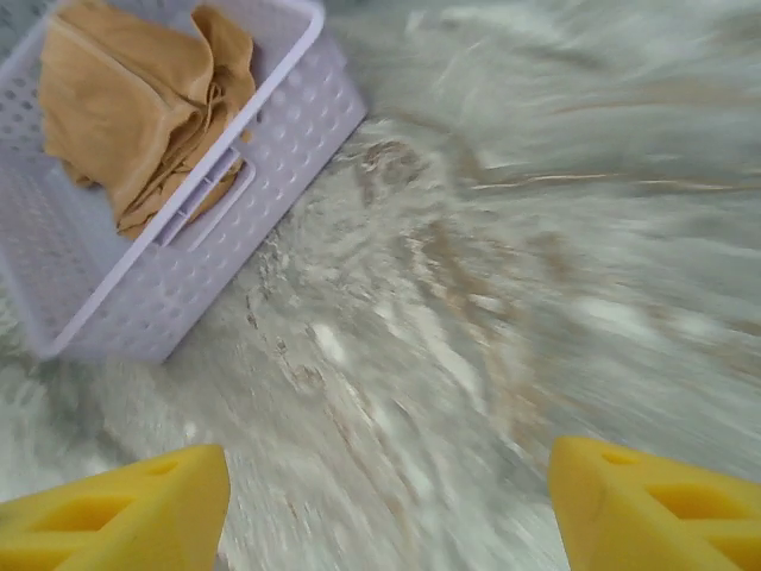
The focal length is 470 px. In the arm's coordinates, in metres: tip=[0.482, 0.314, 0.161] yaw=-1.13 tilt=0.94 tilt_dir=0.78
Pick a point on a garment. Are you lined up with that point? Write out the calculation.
Garment: at (138, 95)
Going straight down, the gripper lands at: (515, 477)
Gap right in the image ≈ -0.250 m
Gap up in the image ≈ 0.289 m
Image right, in the arm's axes = (cos(yaw), sin(yaw)) = (cos(-1.13), sin(-1.13)) = (0.427, -0.904)
Image up, in the arm's axes = (-sin(yaw), cos(yaw)) = (0.904, 0.427)
Move = gap right × image right + gap up × image up = -0.250 × (0.427, -0.904) + 0.289 × (0.904, 0.427) = (0.155, 0.349) m
New position = tip + move = (0.482, 0.314) + (0.155, 0.349) = (0.637, 0.663) m
Distance to move = √(0.155² + 0.349²) = 0.382 m
Lined up (within 0.02 m)? 0.382 ≥ 0.02, so no
